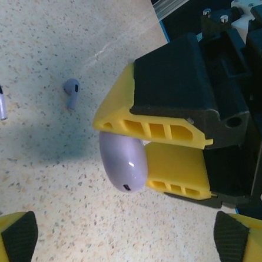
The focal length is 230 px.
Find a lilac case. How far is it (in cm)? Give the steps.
Location: (123, 160)
Endpoints: (122, 135), (125, 191)
Size in pixels = √((125 - 122)² + (191 - 135)²) = 56 px
Actual size ≈ 3.3 cm
Depth = focal length · actual size / size in pixels = 230 · 3.3 / 56 = 13.6 cm
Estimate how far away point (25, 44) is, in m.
0.200
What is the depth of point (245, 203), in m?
0.133
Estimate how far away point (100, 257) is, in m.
0.180
